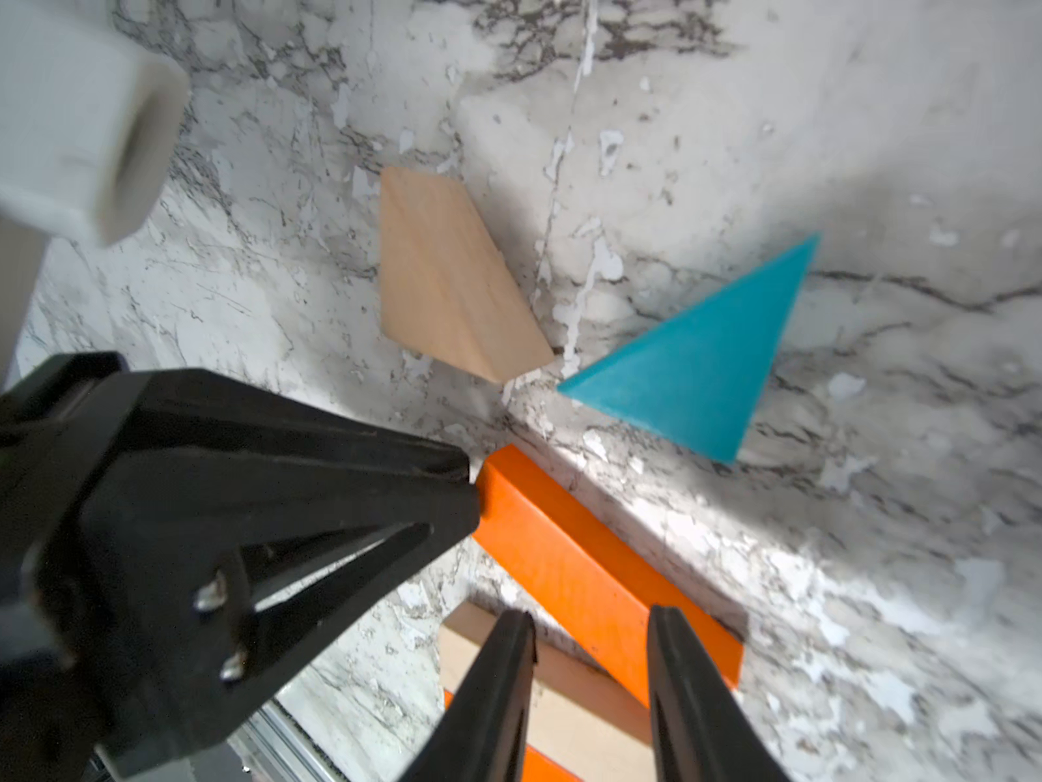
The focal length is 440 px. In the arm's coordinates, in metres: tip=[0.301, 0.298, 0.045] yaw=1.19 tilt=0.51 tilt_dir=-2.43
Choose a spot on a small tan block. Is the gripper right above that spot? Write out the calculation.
Small tan block: pixel (451, 300)
Going straight down, the gripper lands at: (630, 558)
Error right in the image ~ -0.041 m
Error up in the image ~ 0.067 m
Image right, in the arm's axes = (cos(yaw), sin(yaw)) = (cos(1.19), sin(1.19)) = (0.372, 0.928)
Image up, in the arm's axes = (-sin(yaw), cos(yaw)) = (-0.928, 0.372)
Move = error right * image right + error up * image up = -0.041 * (0.372, 0.928) + 0.067 * (-0.928, 0.372) = (-0.077, -0.013) m
Target = tip + move = (0.301, 0.298) + (-0.077, -0.013) = (0.224, 0.285) m
Length of the move = sqrt((-0.077)**2 + (-0.013)**2) = 0.078 m
Lined up (within 0.02 m)? 0.078 >= 0.02, so no
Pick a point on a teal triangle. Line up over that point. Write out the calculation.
Teal triangle: pixel (681, 381)
Going straight down, the gripper lands at: (630, 558)
Error right in the image ~ 0.016 m
Error up in the image ~ 0.054 m
Image right, in the arm's axes = (cos(yaw), sin(yaw)) = (cos(1.19), sin(1.19)) = (0.372, 0.928)
Image up, in the arm's axes = (-sin(yaw), cos(yaw)) = (-0.928, 0.372)
Move = error right * image right + error up * image up = 0.016 * (0.372, 0.928) + 0.054 * (-0.928, 0.372) = (-0.044, 0.035) m
Target = tip + move = (0.301, 0.298) + (-0.044, 0.035) = (0.257, 0.333) m
Length of the move = sqrt((-0.044)**2 + 0.035**2) = 0.056 m
Lined up before the move (within 0.02 m)? 0.056 >= 0.02, so no
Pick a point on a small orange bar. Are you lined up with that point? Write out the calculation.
Small orange bar: pixel (568, 560)
Going straight down, the gripper lands at: (630, 558)
Error right in the image ~ -0.017 m
Error up in the image ~ -0.001 m
Image right, in the arm's axes = (cos(yaw), sin(yaw)) = (cos(1.19), sin(1.19)) = (0.372, 0.928)
Image up, in the arm's axes = (-sin(yaw), cos(yaw)) = (-0.928, 0.372)
Move = error right * image right + error up * image up = -0.017 * (0.372, 0.928) + (-0.001) * (-0.928, 0.372) = (-0.005, -0.016) m
Target = tip + move = (0.301, 0.298) + (-0.005, -0.016) = (0.296, 0.282) m
Length of the move = sqrt((-0.005)**2 + (-0.016)**2) = 0.017 m
Lined up (within 0.02 m)? 0.017 < 0.02, so yes
